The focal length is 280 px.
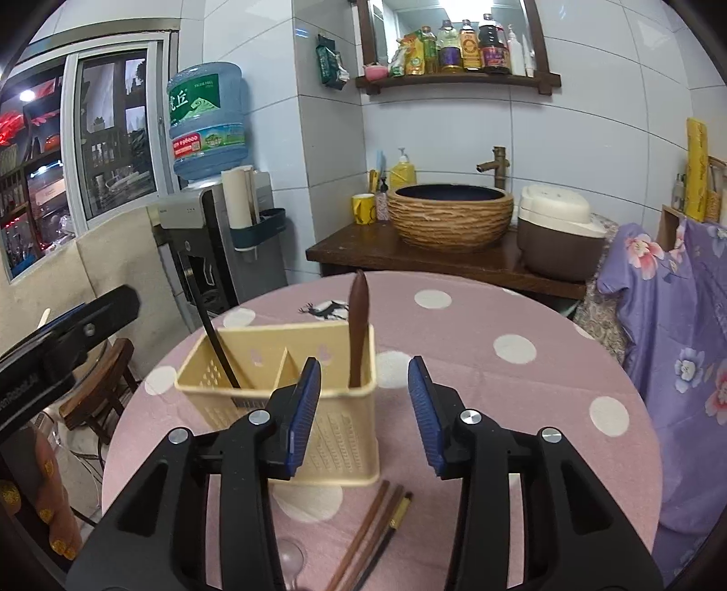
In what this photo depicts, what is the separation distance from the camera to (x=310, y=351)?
0.724 feet

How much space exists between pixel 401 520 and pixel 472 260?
0.604 metres

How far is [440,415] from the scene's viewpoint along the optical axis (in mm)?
81

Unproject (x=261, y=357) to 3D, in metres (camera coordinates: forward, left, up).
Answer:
(0.223, 0.087, -0.055)

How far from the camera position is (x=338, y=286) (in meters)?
0.597

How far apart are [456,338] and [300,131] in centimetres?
71.2

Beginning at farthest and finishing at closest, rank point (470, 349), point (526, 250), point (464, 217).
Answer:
point (464, 217) > point (526, 250) > point (470, 349)

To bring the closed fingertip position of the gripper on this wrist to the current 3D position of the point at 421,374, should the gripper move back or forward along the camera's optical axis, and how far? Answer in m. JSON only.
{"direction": "back", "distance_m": 0.023}

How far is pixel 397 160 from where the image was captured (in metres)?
1.022

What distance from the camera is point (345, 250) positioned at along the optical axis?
79.6cm

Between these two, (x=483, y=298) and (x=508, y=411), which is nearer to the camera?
(x=508, y=411)

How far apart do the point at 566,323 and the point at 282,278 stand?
0.910 metres

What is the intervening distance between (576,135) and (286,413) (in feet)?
3.730

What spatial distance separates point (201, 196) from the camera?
2.060ft

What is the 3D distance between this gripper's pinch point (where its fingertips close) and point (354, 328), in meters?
0.069

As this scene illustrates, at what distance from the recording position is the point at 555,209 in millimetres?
457

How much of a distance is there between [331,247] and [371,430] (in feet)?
2.310

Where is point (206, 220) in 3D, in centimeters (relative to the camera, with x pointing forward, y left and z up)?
(66.3, 43.3, 20.1)

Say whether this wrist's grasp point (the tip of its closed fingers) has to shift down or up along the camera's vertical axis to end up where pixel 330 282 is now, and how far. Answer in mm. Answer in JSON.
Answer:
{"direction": "up", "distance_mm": 62}

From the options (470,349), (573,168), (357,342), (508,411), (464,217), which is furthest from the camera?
(573,168)

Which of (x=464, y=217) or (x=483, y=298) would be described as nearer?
(x=483, y=298)

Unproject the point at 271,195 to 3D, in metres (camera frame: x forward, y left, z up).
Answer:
(0.875, 0.314, 0.334)

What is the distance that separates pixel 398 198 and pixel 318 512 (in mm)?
685

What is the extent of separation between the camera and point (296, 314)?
512mm

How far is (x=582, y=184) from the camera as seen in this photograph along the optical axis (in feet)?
2.403

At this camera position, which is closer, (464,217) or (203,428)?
(203,428)

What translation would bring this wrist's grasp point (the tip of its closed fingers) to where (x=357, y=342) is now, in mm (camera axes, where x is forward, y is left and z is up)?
(69, 6, 2)
